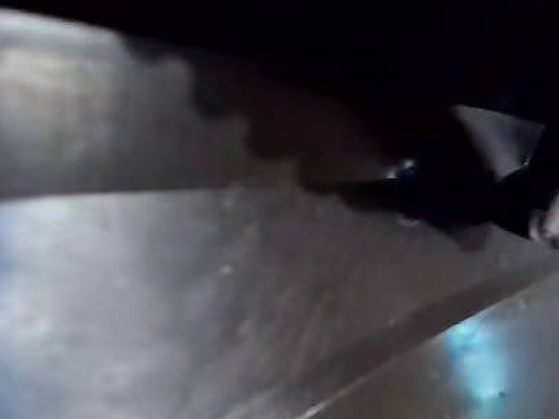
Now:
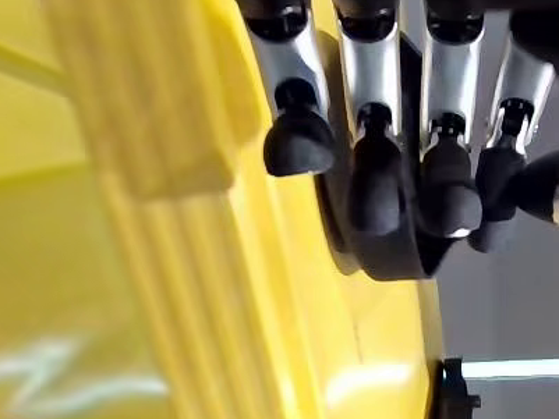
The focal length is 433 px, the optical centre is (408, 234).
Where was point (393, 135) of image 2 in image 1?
moved
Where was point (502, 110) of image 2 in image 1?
moved
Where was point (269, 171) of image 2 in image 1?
moved
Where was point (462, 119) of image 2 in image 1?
moved
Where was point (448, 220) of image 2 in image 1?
moved
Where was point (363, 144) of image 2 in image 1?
moved
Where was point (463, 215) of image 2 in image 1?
moved
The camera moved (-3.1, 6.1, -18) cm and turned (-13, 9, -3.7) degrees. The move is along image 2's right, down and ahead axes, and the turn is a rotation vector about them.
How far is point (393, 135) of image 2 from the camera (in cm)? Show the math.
In image 1: it moved, so can't triangulate
Depth by eye ≈ 12.8 cm
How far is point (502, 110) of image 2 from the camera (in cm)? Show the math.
In image 1: it moved, so can't triangulate
Depth by eye ≈ 12.7 cm
